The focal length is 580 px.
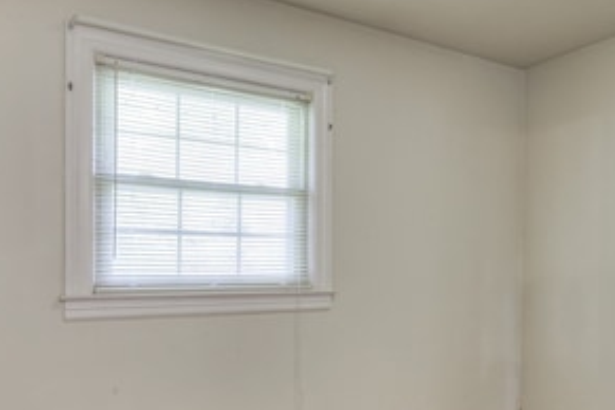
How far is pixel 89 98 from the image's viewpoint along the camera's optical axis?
2.65 meters

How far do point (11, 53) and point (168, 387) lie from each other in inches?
56.4

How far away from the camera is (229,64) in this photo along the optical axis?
9.48ft

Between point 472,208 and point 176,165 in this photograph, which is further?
point 472,208

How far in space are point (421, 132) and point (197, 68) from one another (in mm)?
1225

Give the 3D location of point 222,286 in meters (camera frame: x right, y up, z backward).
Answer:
(-0.36, -0.38, -2.79)

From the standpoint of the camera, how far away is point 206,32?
114 inches

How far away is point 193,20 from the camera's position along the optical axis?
9.42 feet

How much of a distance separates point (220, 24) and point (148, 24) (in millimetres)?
305

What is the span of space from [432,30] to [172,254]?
1.78m

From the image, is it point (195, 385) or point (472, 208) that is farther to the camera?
point (472, 208)

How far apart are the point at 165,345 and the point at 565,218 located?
2280mm

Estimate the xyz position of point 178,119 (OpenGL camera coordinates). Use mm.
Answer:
(-519, 355, -2804)

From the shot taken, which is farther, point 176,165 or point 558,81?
point 558,81

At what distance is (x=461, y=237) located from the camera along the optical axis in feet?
11.1

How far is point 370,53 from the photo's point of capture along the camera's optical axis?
3.23m

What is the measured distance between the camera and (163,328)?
8.78 feet

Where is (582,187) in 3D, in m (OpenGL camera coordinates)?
(1.61, 0.11, -3.17)

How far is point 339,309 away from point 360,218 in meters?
0.49

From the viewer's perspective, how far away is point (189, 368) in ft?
8.87

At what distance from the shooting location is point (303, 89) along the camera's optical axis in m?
3.03
